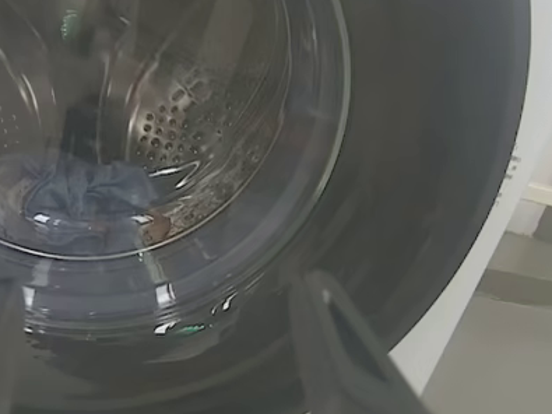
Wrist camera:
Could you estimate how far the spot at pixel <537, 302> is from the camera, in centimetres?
Close to 161 cm.
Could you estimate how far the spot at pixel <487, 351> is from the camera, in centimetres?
Close to 131 cm.
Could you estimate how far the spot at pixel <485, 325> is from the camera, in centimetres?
Close to 142 cm.
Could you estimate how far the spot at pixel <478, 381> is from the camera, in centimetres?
Close to 120 cm.
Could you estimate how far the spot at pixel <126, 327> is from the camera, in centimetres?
Close to 44 cm.
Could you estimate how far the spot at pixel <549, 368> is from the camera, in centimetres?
Close to 133 cm.
